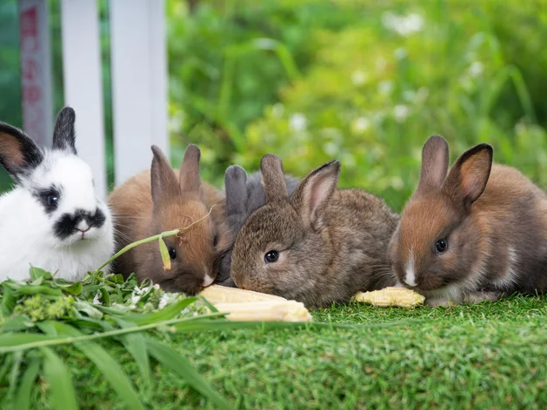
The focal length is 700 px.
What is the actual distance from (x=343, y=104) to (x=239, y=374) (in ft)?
16.2

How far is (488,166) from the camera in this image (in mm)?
2489

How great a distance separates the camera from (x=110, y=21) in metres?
4.28

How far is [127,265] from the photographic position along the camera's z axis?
2.78 m

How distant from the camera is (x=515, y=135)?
693 centimetres

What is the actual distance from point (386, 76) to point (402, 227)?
4.04 meters

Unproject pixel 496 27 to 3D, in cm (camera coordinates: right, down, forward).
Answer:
(226, -180, 714)

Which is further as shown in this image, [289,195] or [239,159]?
[239,159]

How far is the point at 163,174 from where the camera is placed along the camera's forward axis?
8.74 feet

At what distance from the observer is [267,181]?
275cm

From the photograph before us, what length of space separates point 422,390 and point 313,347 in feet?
1.00

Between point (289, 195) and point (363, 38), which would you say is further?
point (363, 38)

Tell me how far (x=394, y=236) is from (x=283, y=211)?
1.42 ft

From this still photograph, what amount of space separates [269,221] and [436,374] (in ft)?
3.16

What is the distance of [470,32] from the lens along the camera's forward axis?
6834 millimetres

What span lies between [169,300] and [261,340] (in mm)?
372

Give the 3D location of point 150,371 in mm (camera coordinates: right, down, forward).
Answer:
(-317, 428, 1793)

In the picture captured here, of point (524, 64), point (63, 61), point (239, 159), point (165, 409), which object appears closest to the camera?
point (165, 409)

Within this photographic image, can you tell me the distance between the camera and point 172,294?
7.43 feet

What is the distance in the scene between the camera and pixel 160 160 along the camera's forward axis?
2639 millimetres

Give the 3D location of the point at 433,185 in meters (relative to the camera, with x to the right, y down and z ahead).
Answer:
(0.60, -0.07, 2.63)

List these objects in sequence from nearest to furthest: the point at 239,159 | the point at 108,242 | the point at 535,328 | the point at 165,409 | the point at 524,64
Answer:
the point at 165,409
the point at 535,328
the point at 108,242
the point at 239,159
the point at 524,64

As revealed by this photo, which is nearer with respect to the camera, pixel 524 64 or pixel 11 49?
pixel 11 49
